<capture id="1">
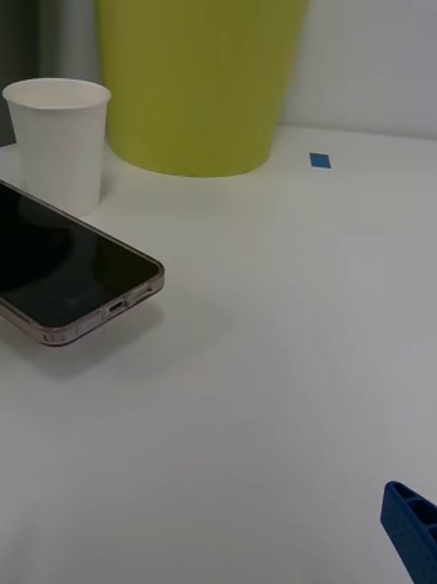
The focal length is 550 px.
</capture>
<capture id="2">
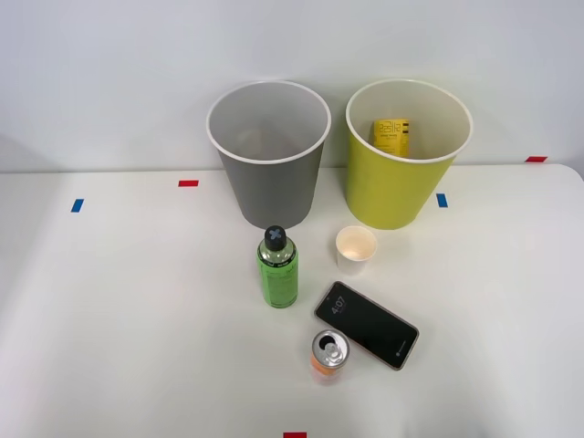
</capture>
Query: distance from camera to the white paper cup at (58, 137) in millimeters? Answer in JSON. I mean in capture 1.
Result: {"estimate_mm": 365}
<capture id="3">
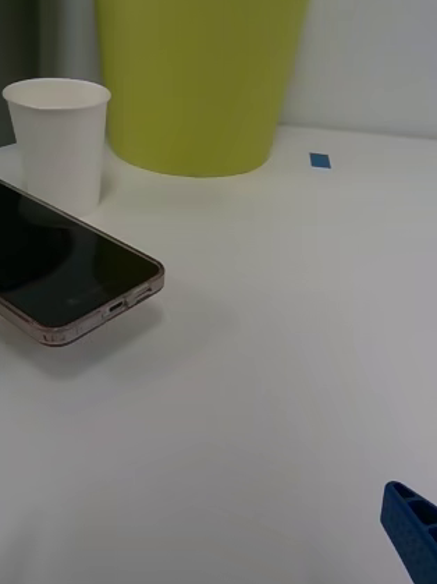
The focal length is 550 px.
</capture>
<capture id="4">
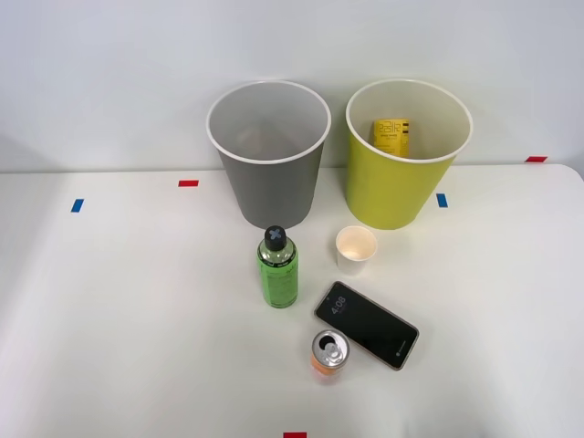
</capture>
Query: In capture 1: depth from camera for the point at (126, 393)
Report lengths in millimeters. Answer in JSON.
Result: {"estimate_mm": 262}
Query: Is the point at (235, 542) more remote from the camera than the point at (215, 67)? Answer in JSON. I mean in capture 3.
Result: {"estimate": false}
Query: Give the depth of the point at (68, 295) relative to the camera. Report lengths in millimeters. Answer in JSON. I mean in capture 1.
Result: {"estimate_mm": 259}
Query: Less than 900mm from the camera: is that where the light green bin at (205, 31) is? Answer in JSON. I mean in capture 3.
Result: {"estimate": true}
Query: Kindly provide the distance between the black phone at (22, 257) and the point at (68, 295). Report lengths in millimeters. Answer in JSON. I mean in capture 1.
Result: {"estimate_mm": 43}
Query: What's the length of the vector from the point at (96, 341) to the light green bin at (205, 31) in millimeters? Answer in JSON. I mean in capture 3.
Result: {"estimate_mm": 263}
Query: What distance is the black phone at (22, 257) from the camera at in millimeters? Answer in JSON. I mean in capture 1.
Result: {"estimate_mm": 283}
